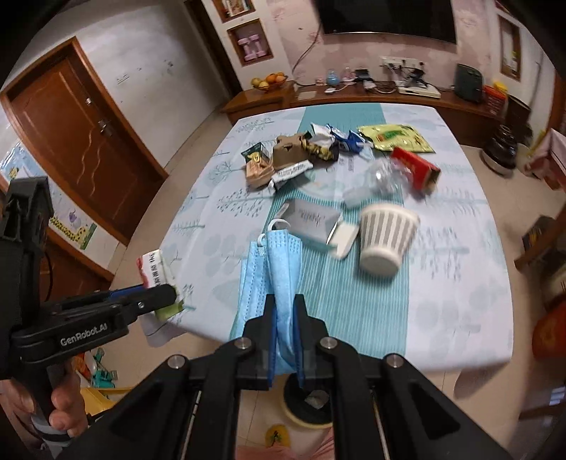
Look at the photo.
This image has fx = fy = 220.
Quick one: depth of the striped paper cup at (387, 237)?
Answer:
Roughly 23.4 cm.
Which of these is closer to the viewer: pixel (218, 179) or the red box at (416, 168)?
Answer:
The red box at (416, 168).
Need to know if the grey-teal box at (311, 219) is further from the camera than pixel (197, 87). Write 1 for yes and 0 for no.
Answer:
0
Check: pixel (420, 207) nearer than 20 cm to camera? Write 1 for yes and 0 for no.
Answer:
0
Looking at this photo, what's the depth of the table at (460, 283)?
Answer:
Roughly 21.7 cm.
